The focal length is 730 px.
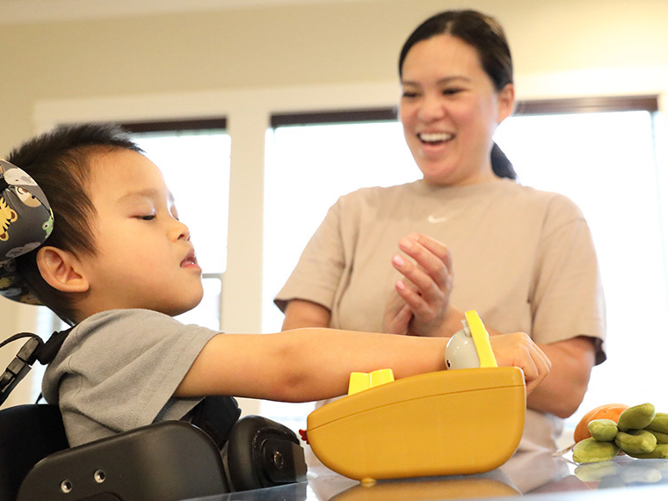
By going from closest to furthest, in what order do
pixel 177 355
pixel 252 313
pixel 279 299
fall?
pixel 177 355
pixel 279 299
pixel 252 313

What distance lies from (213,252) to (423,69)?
2733 mm

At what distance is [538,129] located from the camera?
3.88 meters

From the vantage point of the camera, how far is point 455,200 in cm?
145

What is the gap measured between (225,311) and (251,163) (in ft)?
2.66

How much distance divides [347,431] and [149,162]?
0.58 meters

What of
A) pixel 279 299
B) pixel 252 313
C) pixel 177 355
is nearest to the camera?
pixel 177 355

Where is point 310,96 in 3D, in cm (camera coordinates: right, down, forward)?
(-13, -84, 398)

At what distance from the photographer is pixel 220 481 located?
0.66 meters

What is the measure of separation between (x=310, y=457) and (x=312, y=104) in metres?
3.03

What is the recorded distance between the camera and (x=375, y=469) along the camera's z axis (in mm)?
614

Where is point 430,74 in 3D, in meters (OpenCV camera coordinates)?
(0.19, -0.35, 1.44)

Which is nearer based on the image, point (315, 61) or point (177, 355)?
point (177, 355)

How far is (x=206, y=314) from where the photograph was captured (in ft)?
12.9

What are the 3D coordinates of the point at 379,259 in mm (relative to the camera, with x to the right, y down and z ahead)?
(86, 18, 1396)

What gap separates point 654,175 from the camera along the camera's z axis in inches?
151

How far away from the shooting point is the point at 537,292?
131cm

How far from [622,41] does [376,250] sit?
3.09 m

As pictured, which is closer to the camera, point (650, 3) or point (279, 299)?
point (279, 299)

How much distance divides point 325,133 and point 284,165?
29 centimetres

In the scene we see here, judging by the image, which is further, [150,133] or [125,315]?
[150,133]

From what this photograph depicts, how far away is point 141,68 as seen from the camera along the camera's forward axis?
4.20 metres

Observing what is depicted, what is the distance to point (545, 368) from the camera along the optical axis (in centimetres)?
71
